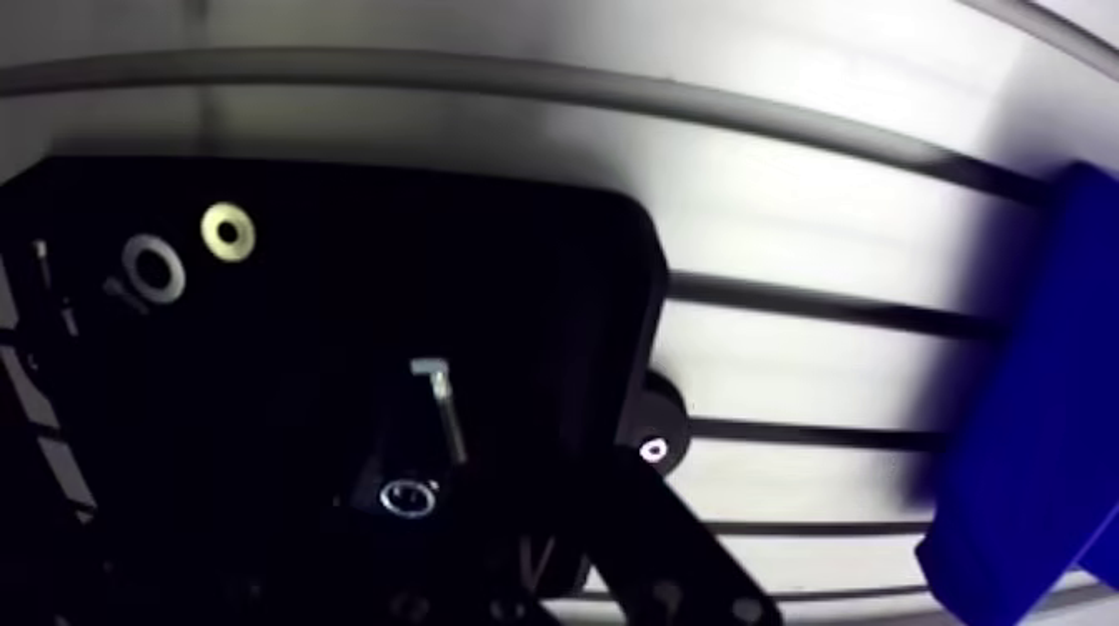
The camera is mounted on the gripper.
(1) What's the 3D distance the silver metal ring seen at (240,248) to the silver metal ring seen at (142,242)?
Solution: 0.034 m
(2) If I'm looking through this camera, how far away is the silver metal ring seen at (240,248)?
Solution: 0.158 m
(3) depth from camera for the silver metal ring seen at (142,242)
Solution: 0.155 m
